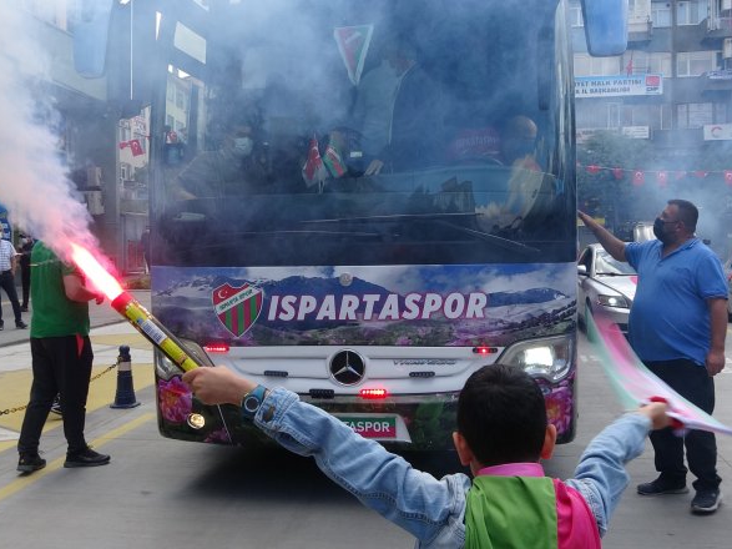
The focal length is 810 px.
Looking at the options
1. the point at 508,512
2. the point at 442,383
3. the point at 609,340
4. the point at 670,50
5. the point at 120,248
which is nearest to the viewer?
the point at 508,512

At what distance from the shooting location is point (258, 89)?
487cm

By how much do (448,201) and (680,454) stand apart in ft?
7.28

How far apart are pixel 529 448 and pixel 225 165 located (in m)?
3.44

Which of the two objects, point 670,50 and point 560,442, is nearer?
point 560,442

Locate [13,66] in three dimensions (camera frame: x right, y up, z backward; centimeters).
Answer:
(-173, 102, -402)

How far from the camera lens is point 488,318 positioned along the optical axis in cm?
449

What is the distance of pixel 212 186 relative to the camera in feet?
15.8

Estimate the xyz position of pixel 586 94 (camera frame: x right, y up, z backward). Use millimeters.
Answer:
(10756, 8777, -38883)

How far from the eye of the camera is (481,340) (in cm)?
449

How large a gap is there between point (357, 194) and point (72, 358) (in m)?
2.49

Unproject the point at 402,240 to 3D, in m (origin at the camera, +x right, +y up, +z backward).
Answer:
(0.20, 0.19, -4.50)

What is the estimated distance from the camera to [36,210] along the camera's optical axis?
3815 millimetres

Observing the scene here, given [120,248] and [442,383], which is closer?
[442,383]

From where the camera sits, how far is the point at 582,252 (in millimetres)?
14336

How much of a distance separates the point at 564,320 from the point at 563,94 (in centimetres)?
134

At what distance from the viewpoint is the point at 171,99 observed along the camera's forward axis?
493 centimetres

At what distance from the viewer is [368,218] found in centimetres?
456

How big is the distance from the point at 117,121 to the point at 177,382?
1732mm

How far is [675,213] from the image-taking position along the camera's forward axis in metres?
4.80

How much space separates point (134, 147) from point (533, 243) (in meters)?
9.88

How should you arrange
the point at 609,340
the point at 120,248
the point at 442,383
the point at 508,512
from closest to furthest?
1. the point at 508,512
2. the point at 609,340
3. the point at 442,383
4. the point at 120,248

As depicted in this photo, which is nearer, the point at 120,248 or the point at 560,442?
the point at 560,442
